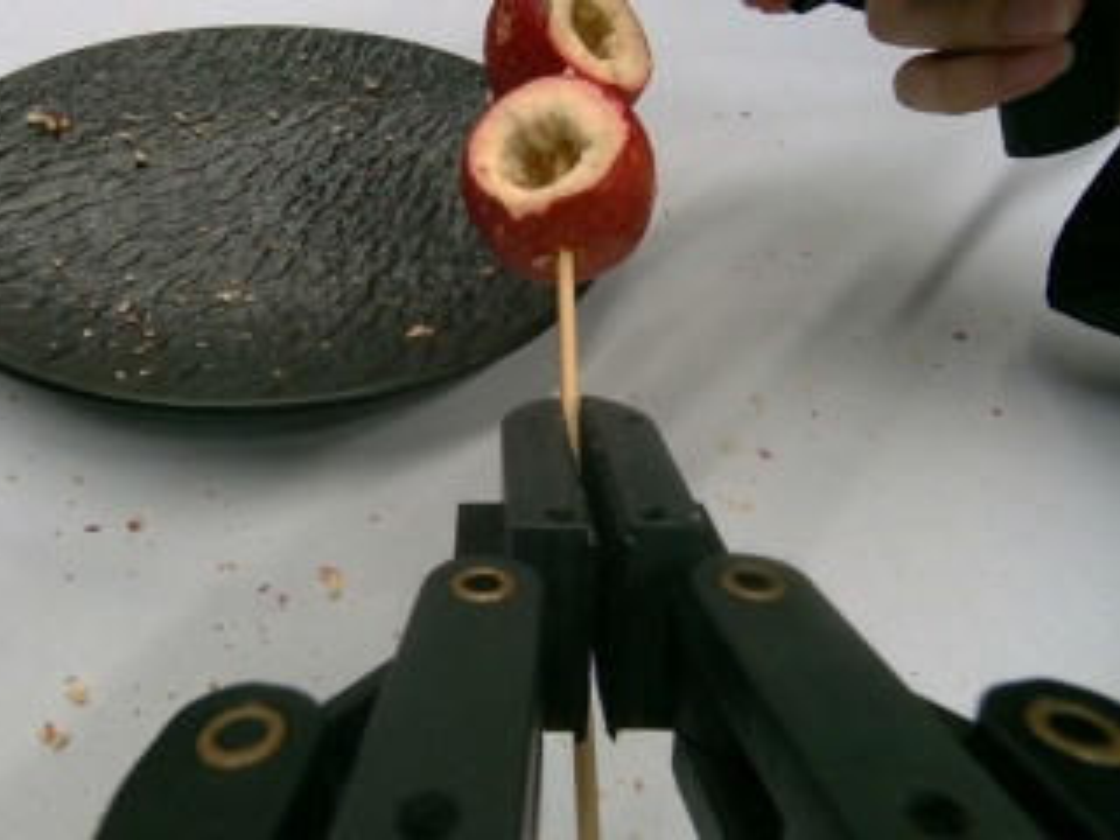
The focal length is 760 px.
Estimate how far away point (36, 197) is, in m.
0.22
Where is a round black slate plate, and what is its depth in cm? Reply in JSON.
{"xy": [208, 253], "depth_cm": 22.0}
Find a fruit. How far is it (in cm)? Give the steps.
Location: (558, 155)
Opposite edges: (463, 180), (652, 180)
Apparent span = 652 - 463 = 189 px
True span ≈ 2.6 cm
Depth = focal length × true span / apparent span = 760 × 2.6 / 189 = 10.5 cm
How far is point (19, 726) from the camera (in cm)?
13.8
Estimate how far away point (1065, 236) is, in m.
0.24
